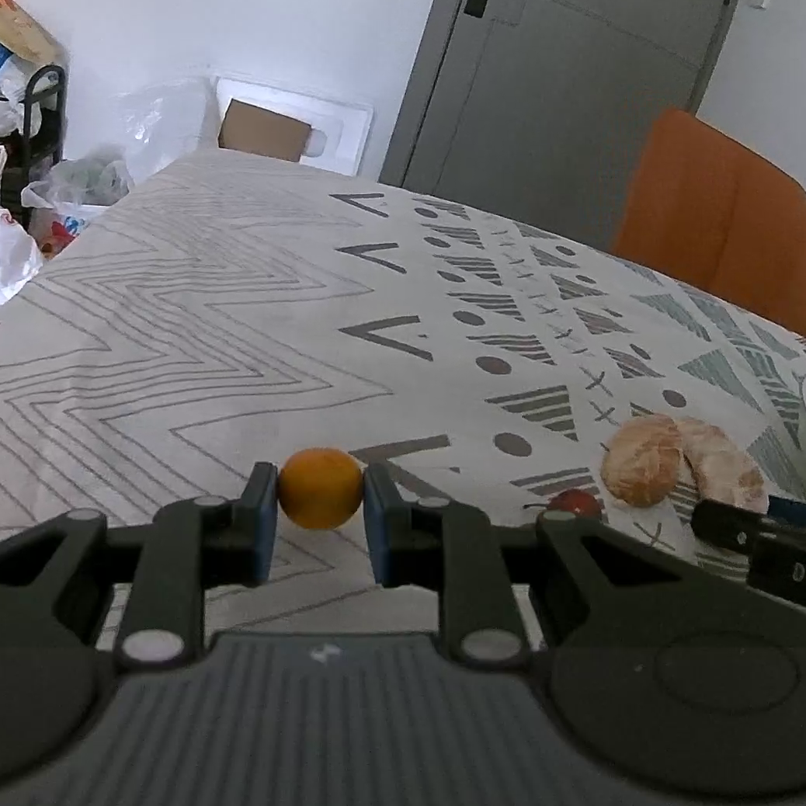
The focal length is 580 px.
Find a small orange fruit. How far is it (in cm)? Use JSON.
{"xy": [318, 481], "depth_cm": 13.4}
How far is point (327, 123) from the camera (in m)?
1.58
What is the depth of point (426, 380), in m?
0.26
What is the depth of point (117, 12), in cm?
142.0
